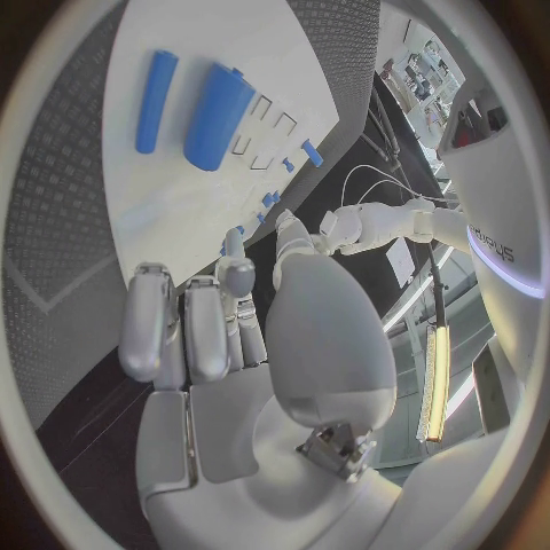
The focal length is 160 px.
<question>How far from the camera would you say the spot at 328,196 is? Reply in plain English.</question>
<answer>The depth is 30.4 inches.</answer>
<question>How much distance separates the camera from the spot at 399,331? Reply in plain English.</question>
<answer>About 86.2 inches from the camera.</answer>
<question>Please tell me the depth of the thicker cylinder at 214,118 as seen from the camera. Reply in plain English.</question>
<answer>3.1 inches from the camera.</answer>
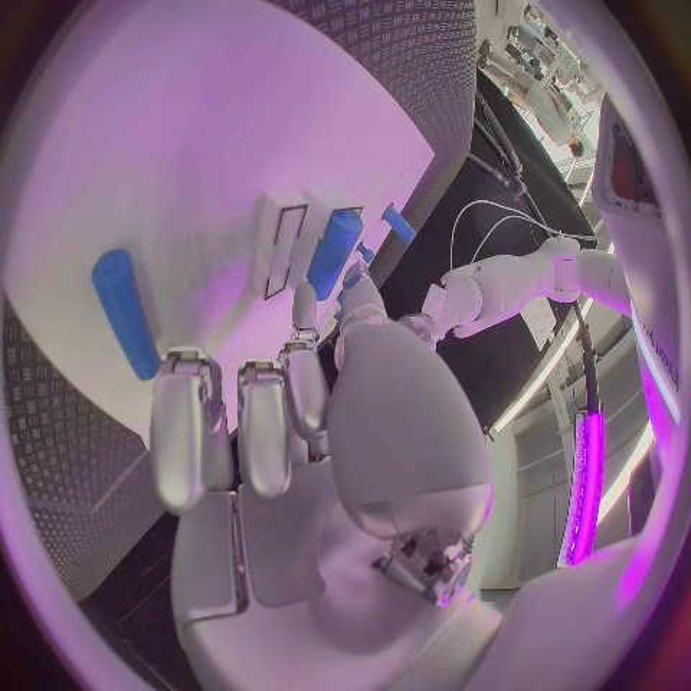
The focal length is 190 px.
<question>How far from the camera would you say the spot at 274,331 is? Reply in plain English.</question>
<answer>The depth is 7.4 inches.</answer>
<question>How much distance separates the camera from the spot at 507,399? Reply in plain English.</question>
<answer>About 35.8 inches from the camera.</answer>
<question>Please tell me the depth of the spot at 484,363 as seen from the camera. Reply in plain English.</question>
<answer>36.6 inches from the camera.</answer>
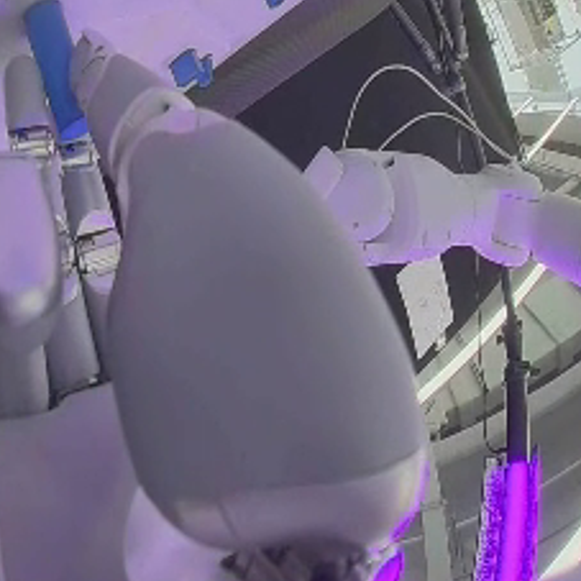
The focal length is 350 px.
<question>How far from the camera would you say the small blue pin at 52,62 is? Reply in plain English.</question>
<answer>The depth is 3.4 inches.</answer>
<question>How much distance separates the camera from the spot at 428,190? Reply in plain English.</question>
<answer>About 17.2 inches from the camera.</answer>
<question>Please tell me the depth of the spot at 392,24 as seen from the camera. Reply in plain English.</question>
<answer>28.3 inches from the camera.</answer>
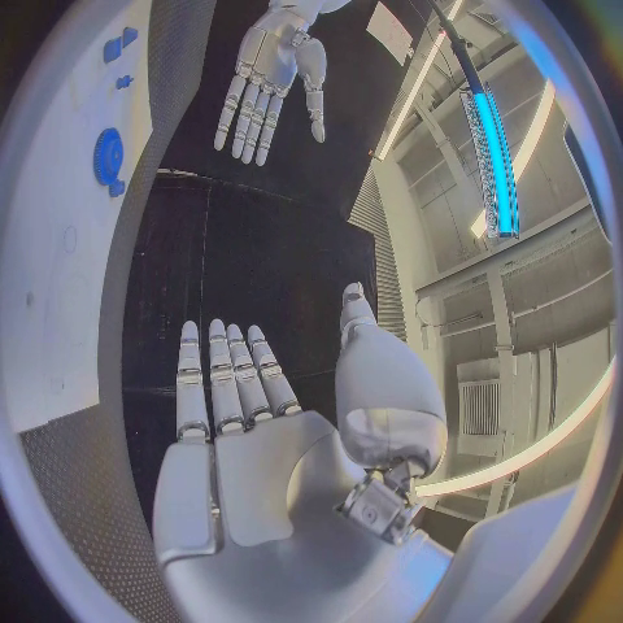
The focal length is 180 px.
<question>How far from the camera would you say the spot at 410,149 is? Reply in plain English.</question>
<answer>The depth is 80.8 inches.</answer>
<question>How much distance separates the camera from the spot at 399,157? Reply in plain English.</question>
<answer>About 87.2 inches from the camera.</answer>
<question>Please tell me the depth of the spot at 449,207 as seen from the camera. Reply in plain English.</question>
<answer>67.0 inches from the camera.</answer>
